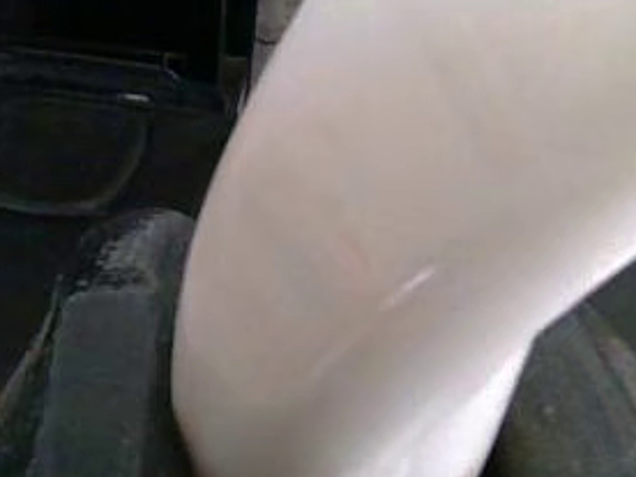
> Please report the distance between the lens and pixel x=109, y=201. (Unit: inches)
I'd estimate 32.4 in.
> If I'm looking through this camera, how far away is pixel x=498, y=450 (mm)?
Depth: 68 mm.
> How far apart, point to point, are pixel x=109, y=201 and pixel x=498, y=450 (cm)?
Around 78.4 cm.
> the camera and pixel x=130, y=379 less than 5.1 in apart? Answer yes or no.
Yes
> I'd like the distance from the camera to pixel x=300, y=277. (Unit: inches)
It's about 2.9 in away.
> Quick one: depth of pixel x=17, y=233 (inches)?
Estimated at 30.8 in.
